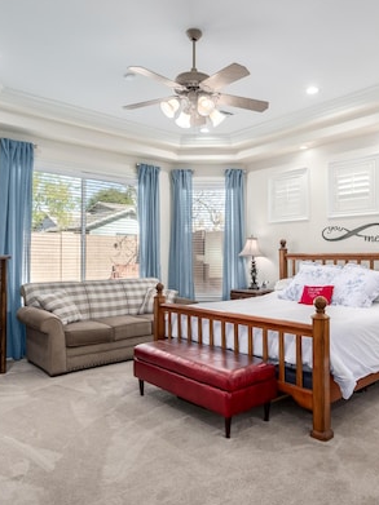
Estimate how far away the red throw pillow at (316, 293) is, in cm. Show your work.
Edges: (301, 295), (333, 295)
Real size ≈ 33.0 cm
Apparent size = 333 − 301 = 32 px
Focal length ≈ 410 px
Depth = focal length × real size ÷ apparent size = 410 × 33.0 ÷ 32 = 422.8 cm
